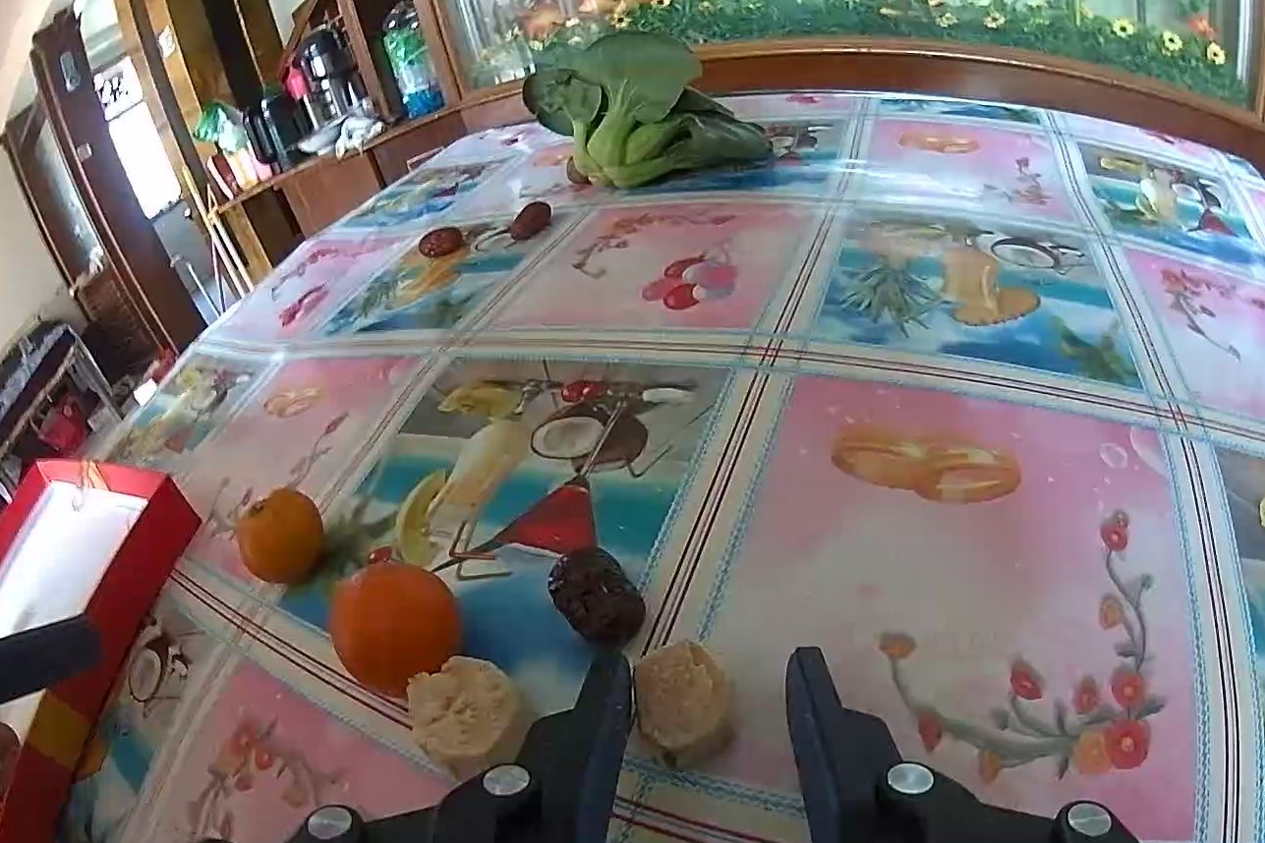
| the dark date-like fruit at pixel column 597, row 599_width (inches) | 0.7 |
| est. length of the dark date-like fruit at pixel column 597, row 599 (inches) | 1.0 |
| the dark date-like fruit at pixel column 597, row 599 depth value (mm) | 131 |
